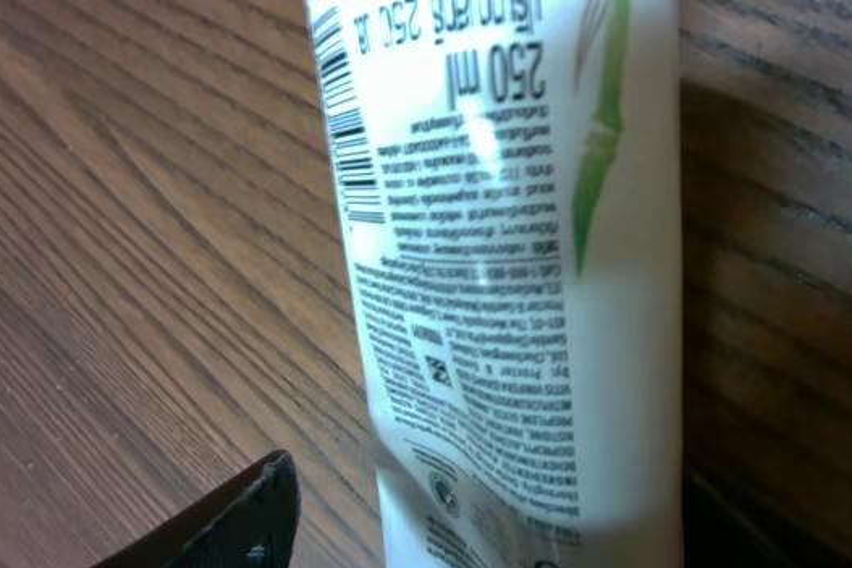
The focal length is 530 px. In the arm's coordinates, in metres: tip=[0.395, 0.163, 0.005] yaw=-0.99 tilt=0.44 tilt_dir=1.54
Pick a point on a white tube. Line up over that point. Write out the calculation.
White tube: pixel (500, 99)
Going straight down, the gripper lands at: (477, 481)
Error right in the picture: about 0.013 m
Error up in the picture: about 0.061 m
Picture right, in the arm's axes = (cos(yaw), sin(yaw)) = (cos(-0.99), sin(-0.99)) = (0.549, -0.836)
Picture up, in the arm's axes = (-sin(yaw), cos(yaw)) = (0.836, 0.549)
Move = error right * picture right + error up * picture up = 0.013 * (0.549, -0.836) + 0.061 * (0.836, 0.549) = (0.058, 0.023) m
Goal = tip + move = (0.395, 0.163) + (0.058, 0.023) = (0.453, 0.186) m
Length of the move = sqrt(0.058^2 + 0.023^2) = 0.062 m
Lined up before moving (within 0.02 m)? 0.062 >= 0.02, so no
